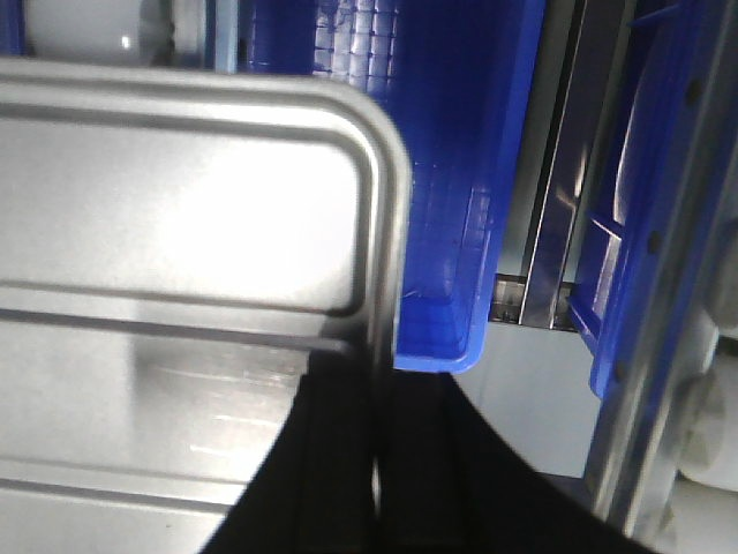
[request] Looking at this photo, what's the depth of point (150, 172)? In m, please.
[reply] Approx. 0.113 meters
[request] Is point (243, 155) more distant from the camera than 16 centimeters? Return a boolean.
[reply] False
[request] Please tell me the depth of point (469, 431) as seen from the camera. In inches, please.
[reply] Approx. 3.5 inches
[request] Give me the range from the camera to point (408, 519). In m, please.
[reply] Approx. 0.074 meters
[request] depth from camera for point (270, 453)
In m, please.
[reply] Approx. 0.085 meters
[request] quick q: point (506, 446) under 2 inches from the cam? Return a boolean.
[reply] False
